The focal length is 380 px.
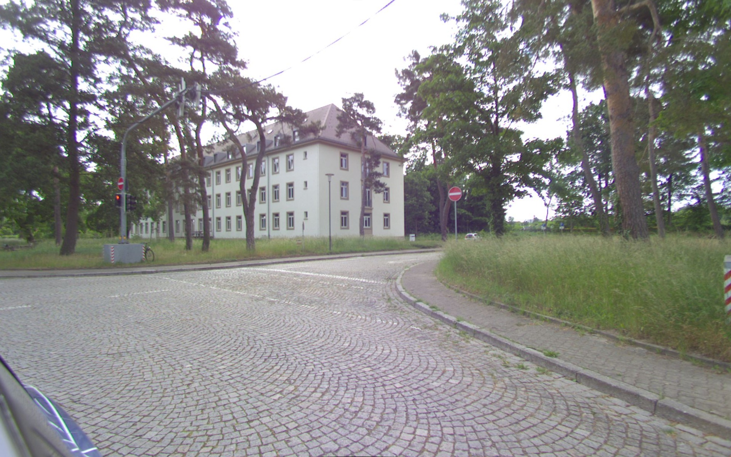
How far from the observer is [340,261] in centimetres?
2104

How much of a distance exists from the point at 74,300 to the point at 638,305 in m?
11.1

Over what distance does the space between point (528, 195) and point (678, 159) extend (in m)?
29.9

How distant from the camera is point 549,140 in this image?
16.5 m

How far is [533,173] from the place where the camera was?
17.3m

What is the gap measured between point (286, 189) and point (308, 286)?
3707cm

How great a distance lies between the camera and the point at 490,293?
26.8 ft

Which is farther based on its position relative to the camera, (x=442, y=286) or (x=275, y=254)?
(x=275, y=254)

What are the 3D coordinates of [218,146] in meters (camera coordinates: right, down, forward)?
(-7.14, -3.98, 19.18)

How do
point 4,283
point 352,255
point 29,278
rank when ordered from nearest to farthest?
point 4,283
point 29,278
point 352,255

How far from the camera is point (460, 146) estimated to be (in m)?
19.5

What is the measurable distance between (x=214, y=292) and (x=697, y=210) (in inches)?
3643

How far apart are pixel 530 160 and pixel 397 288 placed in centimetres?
1046

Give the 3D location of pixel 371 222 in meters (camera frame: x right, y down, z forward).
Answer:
(1.46, -0.63, 50.11)

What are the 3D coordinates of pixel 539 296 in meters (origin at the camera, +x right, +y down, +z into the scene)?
(3.32, 1.25, 7.02)

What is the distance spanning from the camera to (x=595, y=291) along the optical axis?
21.6ft

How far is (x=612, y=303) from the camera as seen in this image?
19.4ft

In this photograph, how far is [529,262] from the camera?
8.02 meters

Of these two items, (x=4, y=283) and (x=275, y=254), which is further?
(x=275, y=254)

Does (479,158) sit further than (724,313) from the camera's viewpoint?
Yes

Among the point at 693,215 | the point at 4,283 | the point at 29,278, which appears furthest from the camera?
the point at 693,215

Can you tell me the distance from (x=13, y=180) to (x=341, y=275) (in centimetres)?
1702

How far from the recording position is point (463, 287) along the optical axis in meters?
9.37
